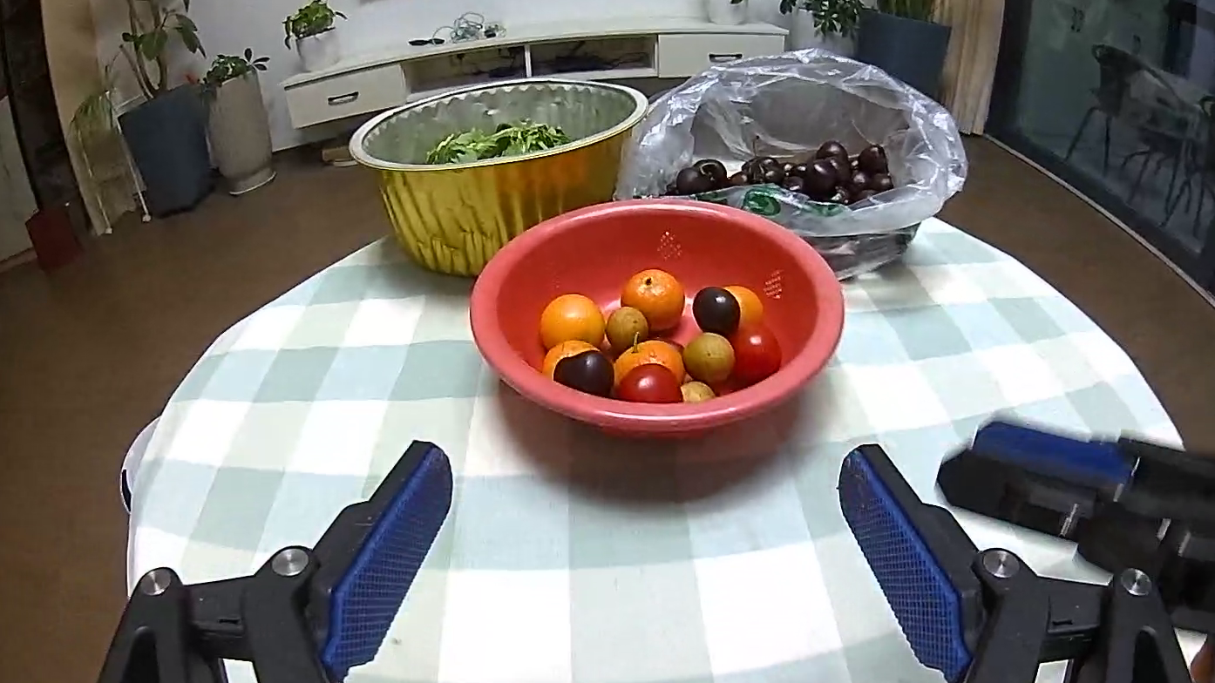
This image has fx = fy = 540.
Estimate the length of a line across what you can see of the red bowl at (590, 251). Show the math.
Actual size ≈ 18.8 cm
Opposite edges: (471, 317), (843, 317)
Size in pixels = 843 - 471 = 372 px
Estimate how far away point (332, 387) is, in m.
0.295
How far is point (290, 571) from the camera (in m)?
0.065
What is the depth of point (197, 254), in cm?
144.4
